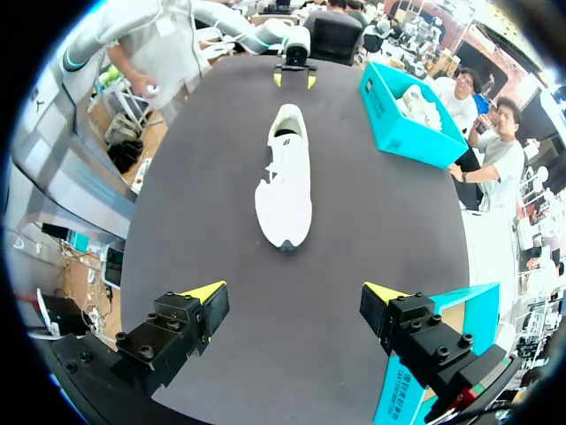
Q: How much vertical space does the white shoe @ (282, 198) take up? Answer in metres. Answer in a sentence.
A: Its top is 0.101 meters up.
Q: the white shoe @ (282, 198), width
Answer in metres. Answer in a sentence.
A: I'd estimate 0.084 meters.
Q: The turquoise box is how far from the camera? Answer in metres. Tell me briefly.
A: Roughly 0.400 meters.
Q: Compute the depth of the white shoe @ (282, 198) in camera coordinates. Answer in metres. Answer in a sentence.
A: I'd say 0.319 meters.
